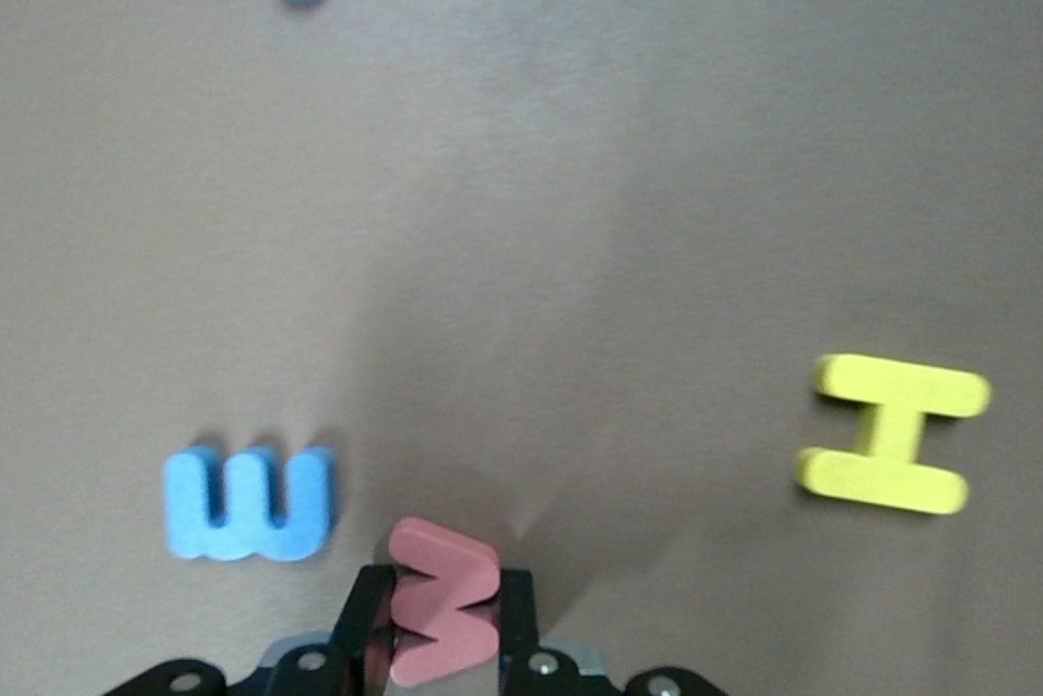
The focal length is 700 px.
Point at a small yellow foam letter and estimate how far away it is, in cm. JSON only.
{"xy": [883, 474], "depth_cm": 14.2}
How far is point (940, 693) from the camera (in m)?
0.152
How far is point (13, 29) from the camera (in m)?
0.157
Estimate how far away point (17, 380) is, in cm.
16.3
